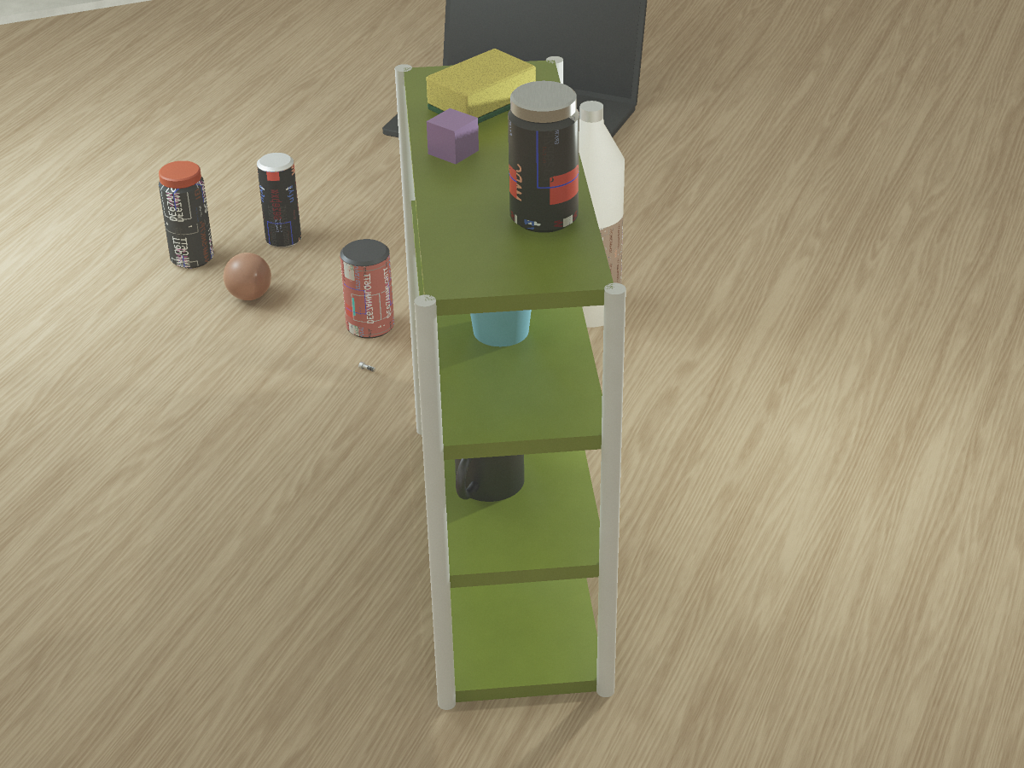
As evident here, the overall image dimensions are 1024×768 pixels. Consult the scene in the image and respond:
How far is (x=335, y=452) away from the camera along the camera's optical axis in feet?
6.876

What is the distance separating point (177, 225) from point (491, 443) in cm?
100.1

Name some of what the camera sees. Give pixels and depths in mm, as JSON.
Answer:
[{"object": "ball", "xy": [247, 276], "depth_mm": 2336}]

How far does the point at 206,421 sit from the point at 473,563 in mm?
615

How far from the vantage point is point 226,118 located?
284.0cm

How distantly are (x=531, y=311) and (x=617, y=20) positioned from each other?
1186 mm

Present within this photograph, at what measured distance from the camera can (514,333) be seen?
1678 mm

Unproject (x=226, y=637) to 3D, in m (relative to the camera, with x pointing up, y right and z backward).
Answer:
(-0.274, -0.309, -1.835)

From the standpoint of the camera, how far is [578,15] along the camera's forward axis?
2.812m

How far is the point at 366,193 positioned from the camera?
2625 millimetres

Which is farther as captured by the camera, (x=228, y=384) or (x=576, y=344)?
(x=228, y=384)

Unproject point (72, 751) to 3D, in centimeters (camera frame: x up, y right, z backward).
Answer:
(-37.0, -44.2, -170.6)

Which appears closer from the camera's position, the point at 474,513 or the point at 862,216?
the point at 474,513

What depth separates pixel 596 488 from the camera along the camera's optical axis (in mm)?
2031

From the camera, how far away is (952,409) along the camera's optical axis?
7.051ft

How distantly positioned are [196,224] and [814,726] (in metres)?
1.175

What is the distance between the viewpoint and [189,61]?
302.2 cm

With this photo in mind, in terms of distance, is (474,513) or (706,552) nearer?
(474,513)
